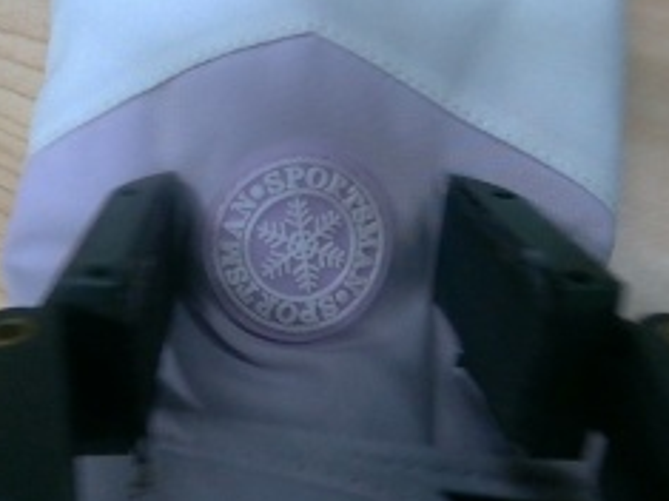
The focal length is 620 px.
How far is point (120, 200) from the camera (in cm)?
9.1
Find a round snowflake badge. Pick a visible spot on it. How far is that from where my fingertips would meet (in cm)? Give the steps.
Where the fingertips would meet: at (295, 234), depth: about 11.2 cm
Round snowflake badge: at (303, 243), depth: about 9.5 cm
Ahead = object depth - fingertip depth = 9.5 - 11.2 = -1.7 cm
Right of the fingertips: about 0.0 cm
Down from the fingertips: about 0.0 cm
Total distance = sqrt(ahead^2 + right^2 + down^2) = sqrt((-1.7)^2 + 0.0^2 + 0.0^2) = 1.7 cm
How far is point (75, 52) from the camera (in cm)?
11.0
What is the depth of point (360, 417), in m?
0.094
